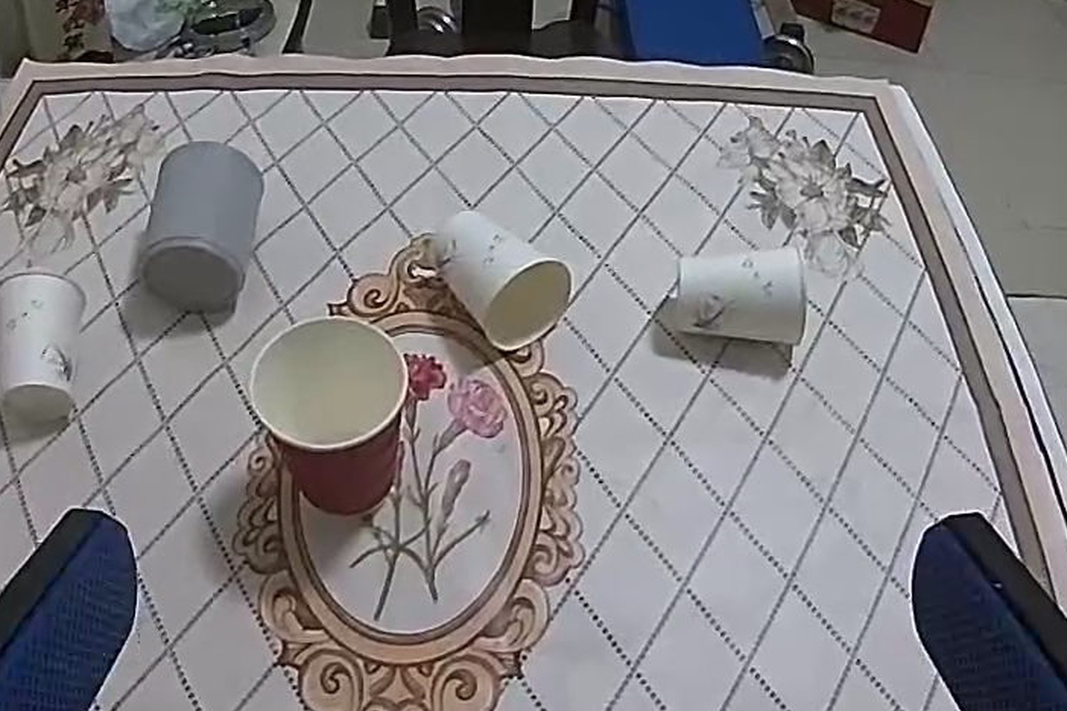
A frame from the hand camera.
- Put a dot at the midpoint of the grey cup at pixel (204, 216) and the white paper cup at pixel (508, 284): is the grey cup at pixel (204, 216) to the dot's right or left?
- left
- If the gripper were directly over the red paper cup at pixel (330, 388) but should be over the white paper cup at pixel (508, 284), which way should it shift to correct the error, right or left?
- right
